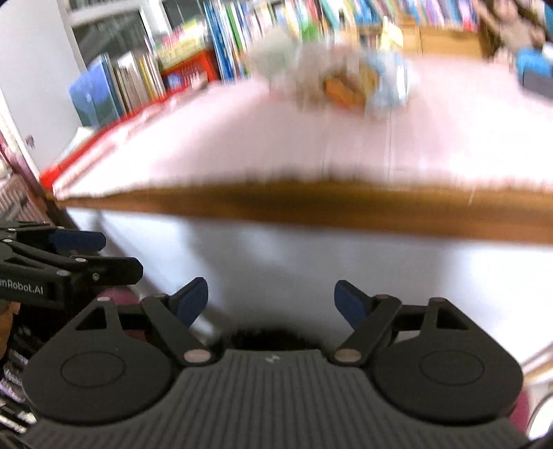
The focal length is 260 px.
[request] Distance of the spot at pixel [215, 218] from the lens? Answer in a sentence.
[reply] The depth of the spot at pixel [215, 218] is 27.0 cm.
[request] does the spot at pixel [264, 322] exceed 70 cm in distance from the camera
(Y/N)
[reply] N
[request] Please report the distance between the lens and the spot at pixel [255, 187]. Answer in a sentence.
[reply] The spot at pixel [255, 187] appears at a camera distance of 19.2 cm.
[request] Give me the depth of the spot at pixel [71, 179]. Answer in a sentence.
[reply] The distance between the lens and the spot at pixel [71, 179] is 39.0 cm.
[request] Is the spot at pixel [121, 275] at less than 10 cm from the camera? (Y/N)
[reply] N
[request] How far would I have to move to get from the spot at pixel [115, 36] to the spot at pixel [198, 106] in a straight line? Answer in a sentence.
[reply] Going straight from the spot at pixel [115, 36] to the spot at pixel [198, 106] covers 76.8 cm.
